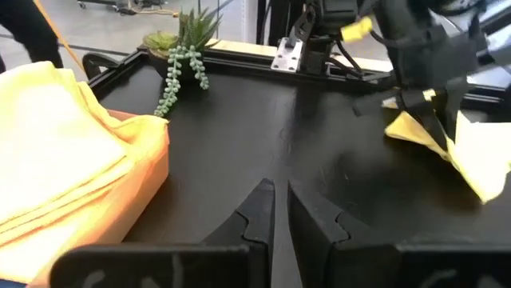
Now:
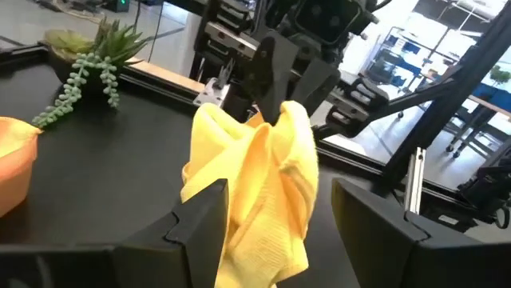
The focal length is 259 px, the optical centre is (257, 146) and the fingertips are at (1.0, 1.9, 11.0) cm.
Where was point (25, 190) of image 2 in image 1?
[167, 168]
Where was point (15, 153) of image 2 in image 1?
[157, 141]
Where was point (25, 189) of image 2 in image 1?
[167, 167]
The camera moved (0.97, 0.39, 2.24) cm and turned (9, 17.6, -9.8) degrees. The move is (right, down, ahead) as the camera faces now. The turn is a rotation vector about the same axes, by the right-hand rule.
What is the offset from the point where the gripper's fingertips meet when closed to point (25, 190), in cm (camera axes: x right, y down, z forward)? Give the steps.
Same point in image 1: (167, 168)
Lens distortion: small, but the shift is too small to rely on once the turn is undone
Depth by eye ≈ 23.2 cm
Right of the camera ≈ -21.0 cm
Down from the camera ≈ 4.0 cm
From the fingertips = (right, down, depth) − fingertips = (-21.0, 4.0, 23.2) − (1.0, 1.9, 11.0) = (-22.0, 2.1, 12.2) cm
Would the fingertips close on that exact spot? no
